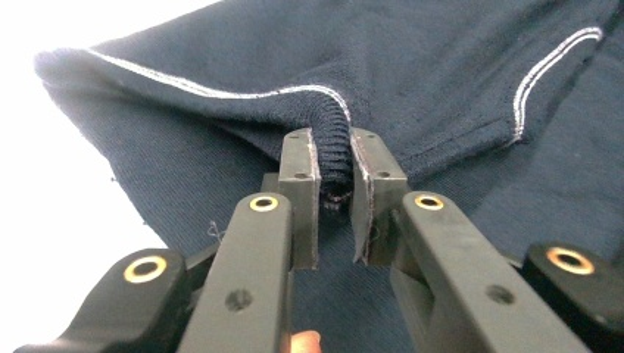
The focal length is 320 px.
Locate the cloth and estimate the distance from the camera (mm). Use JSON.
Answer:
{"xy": [412, 66], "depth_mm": 198}

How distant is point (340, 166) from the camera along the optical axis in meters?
0.108

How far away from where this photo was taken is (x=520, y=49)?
0.209 m

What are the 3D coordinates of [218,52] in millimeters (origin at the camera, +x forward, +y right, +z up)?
(186, -54, 72)

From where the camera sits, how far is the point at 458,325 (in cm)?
5.2

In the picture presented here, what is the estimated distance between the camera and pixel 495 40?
0.210 m

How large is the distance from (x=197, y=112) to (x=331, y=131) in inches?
2.99

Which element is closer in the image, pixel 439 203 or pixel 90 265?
pixel 439 203

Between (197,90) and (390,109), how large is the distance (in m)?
0.104

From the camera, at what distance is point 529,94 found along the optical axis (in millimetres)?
187

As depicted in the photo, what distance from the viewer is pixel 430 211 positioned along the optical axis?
0.243 ft

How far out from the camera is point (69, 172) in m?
0.164

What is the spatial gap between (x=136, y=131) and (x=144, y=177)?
0.096 feet

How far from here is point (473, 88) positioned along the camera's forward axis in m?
0.191

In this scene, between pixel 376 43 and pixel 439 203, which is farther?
pixel 376 43

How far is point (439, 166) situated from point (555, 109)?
0.379 feet

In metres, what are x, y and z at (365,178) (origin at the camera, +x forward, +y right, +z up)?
(0.088, 0.015, -0.001)
